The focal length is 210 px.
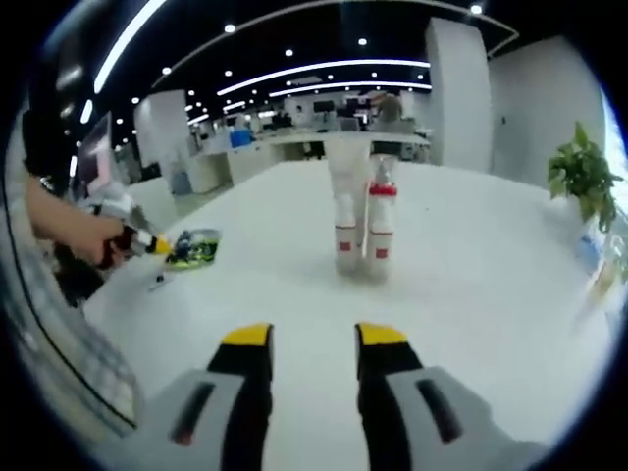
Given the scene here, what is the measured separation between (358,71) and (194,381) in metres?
6.137

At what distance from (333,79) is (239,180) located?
4.106 metres

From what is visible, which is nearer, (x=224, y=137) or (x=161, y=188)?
(x=161, y=188)

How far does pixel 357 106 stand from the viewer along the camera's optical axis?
4.051 meters

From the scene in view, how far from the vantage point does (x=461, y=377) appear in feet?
0.432

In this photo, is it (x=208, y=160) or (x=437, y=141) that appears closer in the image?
(x=437, y=141)

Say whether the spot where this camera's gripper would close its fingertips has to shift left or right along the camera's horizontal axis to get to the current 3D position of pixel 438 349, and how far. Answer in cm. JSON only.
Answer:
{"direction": "right", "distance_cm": 12.6}

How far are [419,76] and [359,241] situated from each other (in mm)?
6228

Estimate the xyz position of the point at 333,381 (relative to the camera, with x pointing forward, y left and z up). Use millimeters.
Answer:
(165, -19, -146)

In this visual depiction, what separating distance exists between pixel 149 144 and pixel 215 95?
240.8 cm

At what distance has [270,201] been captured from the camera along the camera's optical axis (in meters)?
0.592

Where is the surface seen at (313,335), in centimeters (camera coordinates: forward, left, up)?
(21.7, 0.1, -11.6)

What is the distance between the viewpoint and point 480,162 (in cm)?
185.9

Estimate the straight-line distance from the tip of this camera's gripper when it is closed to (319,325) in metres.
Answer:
0.115

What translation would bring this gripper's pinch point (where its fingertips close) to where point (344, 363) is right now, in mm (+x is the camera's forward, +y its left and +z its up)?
(53, -21, -79)

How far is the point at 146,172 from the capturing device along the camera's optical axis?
10.397 feet

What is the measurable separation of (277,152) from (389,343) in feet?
9.502

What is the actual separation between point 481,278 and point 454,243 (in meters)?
0.100

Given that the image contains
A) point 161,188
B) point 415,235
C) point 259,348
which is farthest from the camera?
point 161,188

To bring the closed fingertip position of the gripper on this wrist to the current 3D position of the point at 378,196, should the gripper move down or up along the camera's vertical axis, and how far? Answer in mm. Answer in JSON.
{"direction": "up", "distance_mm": 102}

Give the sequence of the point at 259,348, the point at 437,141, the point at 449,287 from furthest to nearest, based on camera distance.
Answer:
the point at 437,141 > the point at 449,287 > the point at 259,348

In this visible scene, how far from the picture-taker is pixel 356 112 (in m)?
4.114

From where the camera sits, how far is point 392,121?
3.052 metres

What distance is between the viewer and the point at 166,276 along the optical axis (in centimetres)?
32.7

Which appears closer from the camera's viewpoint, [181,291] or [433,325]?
[433,325]

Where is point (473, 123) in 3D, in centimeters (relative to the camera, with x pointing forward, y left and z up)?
(163.5, -191.8, 133.7)

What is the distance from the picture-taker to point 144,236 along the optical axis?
0.286 metres
